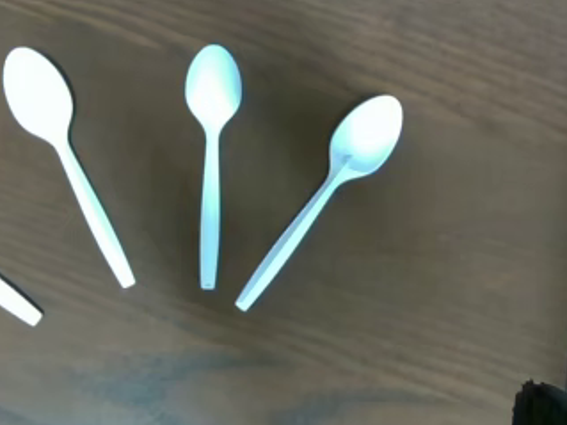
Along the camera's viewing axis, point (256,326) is 0.346 meters out.
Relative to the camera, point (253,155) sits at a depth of 0.376 meters.
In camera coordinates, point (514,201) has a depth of 0.394 meters.
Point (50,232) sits 0.342 meters from the camera.
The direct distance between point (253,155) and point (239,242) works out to 0.059 meters.
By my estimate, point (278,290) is 0.354 meters from the camera.
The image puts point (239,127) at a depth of 0.380 meters.
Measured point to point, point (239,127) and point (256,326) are 0.129 meters apart.
